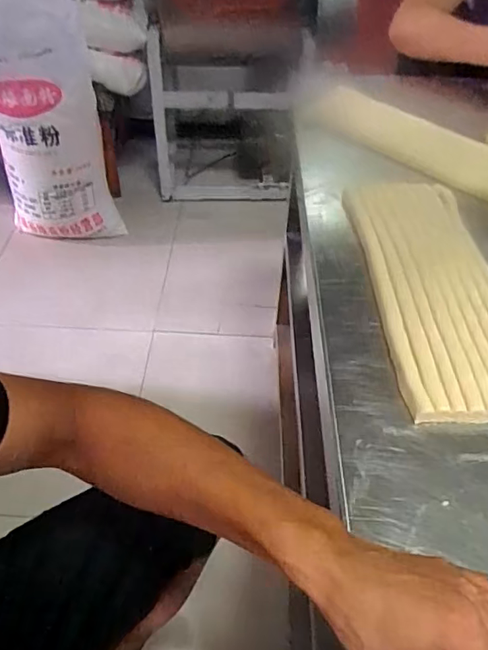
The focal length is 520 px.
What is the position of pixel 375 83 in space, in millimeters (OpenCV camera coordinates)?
(291, -534, 1155)

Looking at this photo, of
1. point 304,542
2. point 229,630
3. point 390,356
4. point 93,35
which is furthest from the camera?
point 93,35

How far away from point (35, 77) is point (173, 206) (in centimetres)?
78.0

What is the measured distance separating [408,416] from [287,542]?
0.204 m

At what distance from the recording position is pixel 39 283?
2.043 meters

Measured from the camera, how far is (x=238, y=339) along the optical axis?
1.608 m

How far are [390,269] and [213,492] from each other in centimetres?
36.3

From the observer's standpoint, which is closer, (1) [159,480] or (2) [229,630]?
(1) [159,480]

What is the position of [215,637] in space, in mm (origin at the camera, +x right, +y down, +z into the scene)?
(-58, 651, 1059)

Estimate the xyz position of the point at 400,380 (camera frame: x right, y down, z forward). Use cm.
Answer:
(15.5, 5.5, 50.9)

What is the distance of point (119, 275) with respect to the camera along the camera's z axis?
6.385ft

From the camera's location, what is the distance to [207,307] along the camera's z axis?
5.878ft

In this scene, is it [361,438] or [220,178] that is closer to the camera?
[361,438]

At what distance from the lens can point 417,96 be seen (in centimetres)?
111.6

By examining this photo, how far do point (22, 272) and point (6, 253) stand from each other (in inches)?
4.02

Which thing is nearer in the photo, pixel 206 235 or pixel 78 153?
pixel 78 153

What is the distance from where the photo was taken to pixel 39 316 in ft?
6.645

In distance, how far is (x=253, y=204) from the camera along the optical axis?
2.209 metres

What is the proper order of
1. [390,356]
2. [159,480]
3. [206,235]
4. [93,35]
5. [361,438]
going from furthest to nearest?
[206,235]
[93,35]
[390,356]
[361,438]
[159,480]

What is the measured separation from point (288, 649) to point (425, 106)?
116.0 cm

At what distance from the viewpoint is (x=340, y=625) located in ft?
1.037

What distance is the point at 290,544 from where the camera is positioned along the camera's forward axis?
0.338 meters

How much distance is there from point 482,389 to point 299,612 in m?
0.776
